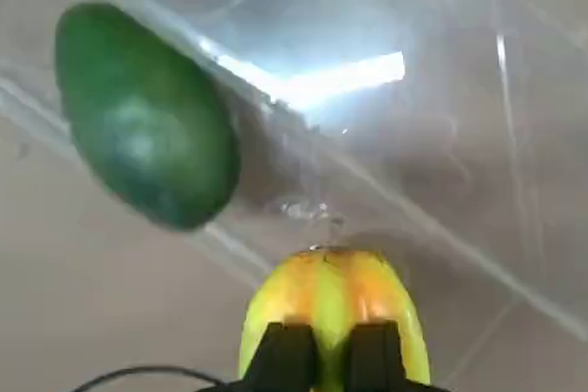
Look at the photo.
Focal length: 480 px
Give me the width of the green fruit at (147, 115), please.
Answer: roughly 55 millimeters
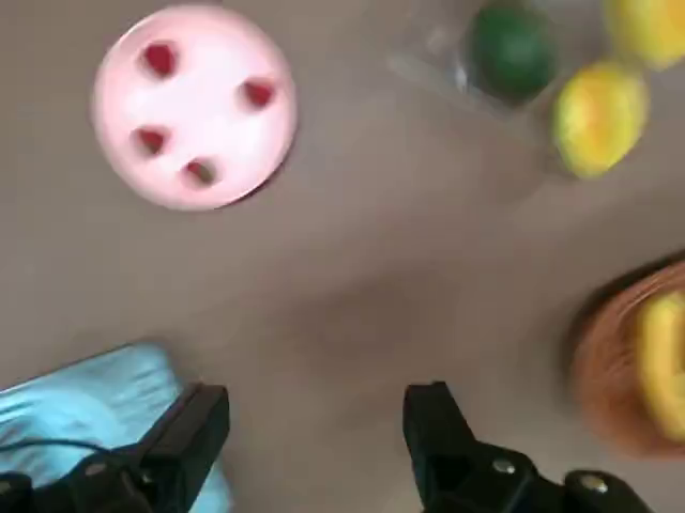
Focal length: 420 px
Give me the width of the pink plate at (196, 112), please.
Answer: roughly 203 millimeters
